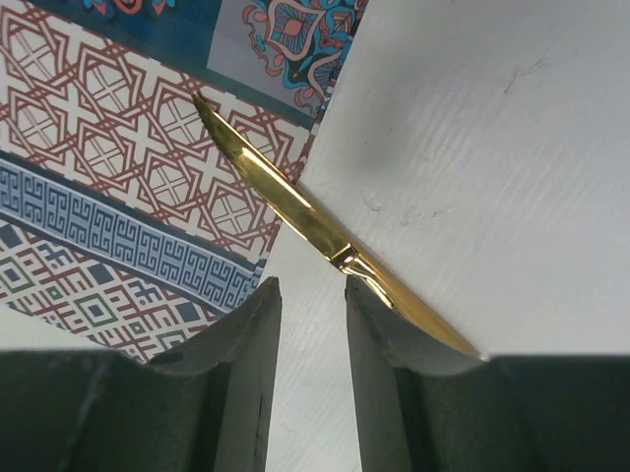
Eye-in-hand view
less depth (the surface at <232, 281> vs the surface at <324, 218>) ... The surface at <324, 218>
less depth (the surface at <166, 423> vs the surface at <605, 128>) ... The surface at <166, 423>
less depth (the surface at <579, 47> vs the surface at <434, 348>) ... The surface at <434, 348>
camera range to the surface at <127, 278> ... 24.7 centimeters
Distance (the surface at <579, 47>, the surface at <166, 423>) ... 18.4 centimeters
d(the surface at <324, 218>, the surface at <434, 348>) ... 12.0 centimeters
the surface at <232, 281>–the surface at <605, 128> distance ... 19.9 centimeters
